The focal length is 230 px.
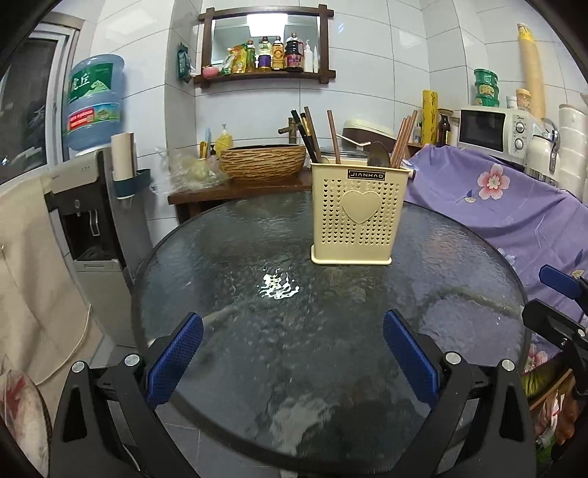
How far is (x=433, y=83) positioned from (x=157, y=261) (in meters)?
1.710

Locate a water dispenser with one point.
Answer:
(92, 191)

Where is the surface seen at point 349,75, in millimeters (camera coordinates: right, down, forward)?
(322, -991, 994)

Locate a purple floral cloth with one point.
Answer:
(496, 205)

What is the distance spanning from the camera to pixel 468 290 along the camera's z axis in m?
0.274

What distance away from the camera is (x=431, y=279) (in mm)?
305

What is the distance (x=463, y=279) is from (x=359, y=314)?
213mm

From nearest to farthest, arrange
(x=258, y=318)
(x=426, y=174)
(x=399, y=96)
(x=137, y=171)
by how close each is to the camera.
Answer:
(x=258, y=318) < (x=137, y=171) < (x=426, y=174) < (x=399, y=96)

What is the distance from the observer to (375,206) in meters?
0.298

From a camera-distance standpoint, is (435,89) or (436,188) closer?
(436,188)

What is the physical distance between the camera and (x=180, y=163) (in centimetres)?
79.6

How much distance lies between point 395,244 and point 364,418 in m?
0.339

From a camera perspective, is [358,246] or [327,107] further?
[327,107]

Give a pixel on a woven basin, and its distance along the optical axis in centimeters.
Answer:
[263,161], 80.6 centimeters

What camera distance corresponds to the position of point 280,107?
1.068 m

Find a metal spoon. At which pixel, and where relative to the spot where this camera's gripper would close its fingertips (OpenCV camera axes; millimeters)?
[379, 156], offset (133, -177, 183)

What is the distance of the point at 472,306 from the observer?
242mm

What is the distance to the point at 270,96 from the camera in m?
1.030

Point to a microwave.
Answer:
[493, 128]

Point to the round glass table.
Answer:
(257,294)

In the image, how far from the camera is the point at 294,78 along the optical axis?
3.251ft

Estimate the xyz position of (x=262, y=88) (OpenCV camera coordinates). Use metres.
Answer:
(-0.169, -0.868, 1.005)

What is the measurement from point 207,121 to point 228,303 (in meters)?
1.168
